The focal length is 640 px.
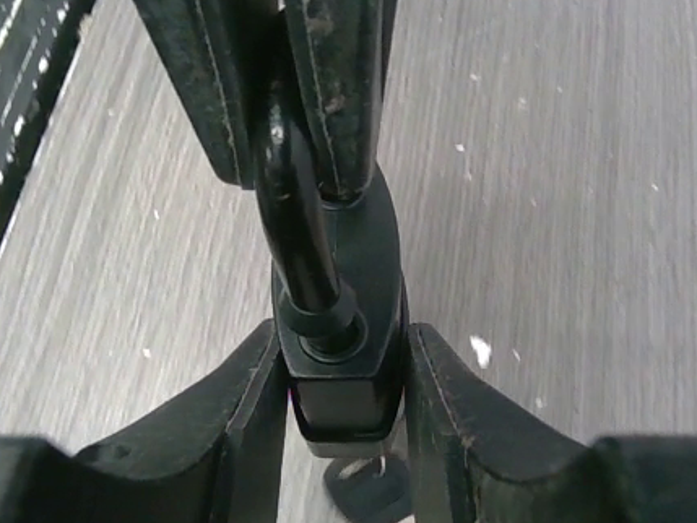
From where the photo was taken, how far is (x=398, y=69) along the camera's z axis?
0.891 feet

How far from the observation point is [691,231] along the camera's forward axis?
243 mm

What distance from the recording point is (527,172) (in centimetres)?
25.4

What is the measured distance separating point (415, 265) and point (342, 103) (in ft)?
0.559

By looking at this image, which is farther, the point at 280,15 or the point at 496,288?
the point at 496,288

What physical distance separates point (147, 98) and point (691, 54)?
233 millimetres

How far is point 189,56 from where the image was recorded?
7.2cm

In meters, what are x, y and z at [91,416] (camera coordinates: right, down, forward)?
(-0.092, 0.056, 0.229)

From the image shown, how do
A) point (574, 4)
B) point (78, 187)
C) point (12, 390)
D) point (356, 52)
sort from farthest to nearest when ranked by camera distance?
point (574, 4)
point (78, 187)
point (12, 390)
point (356, 52)

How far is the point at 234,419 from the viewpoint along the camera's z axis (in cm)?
8.8

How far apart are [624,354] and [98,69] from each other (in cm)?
24.4

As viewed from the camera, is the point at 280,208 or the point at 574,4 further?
the point at 574,4

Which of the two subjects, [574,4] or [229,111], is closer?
[229,111]

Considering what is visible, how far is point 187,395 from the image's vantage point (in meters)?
0.098

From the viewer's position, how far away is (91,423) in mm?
228

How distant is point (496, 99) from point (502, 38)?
3.2 cm

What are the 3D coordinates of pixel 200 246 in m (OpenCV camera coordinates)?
(-0.057, -0.006, 0.249)

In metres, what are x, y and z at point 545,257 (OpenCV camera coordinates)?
(0.075, -0.002, 0.242)

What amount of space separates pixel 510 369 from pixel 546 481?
0.193 m

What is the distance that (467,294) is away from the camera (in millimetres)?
239

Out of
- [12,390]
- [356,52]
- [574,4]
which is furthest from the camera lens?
[574,4]

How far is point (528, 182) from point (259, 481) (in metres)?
0.193

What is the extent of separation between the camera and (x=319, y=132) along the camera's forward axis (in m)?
0.081
